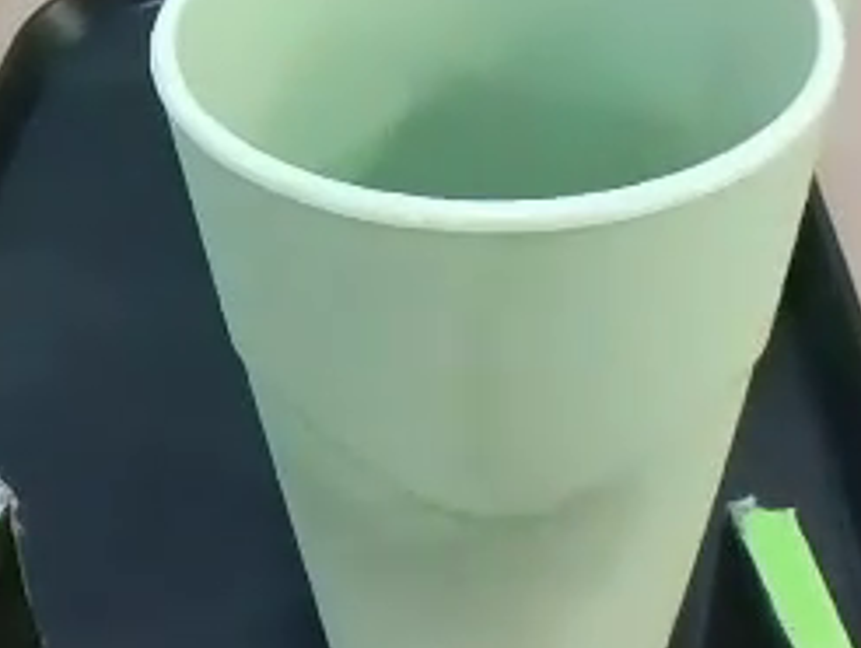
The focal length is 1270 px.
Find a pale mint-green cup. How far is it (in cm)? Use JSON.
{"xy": [498, 110], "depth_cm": 21.1}
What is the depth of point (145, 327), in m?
0.347
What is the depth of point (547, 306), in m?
0.131
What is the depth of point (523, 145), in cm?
21.4
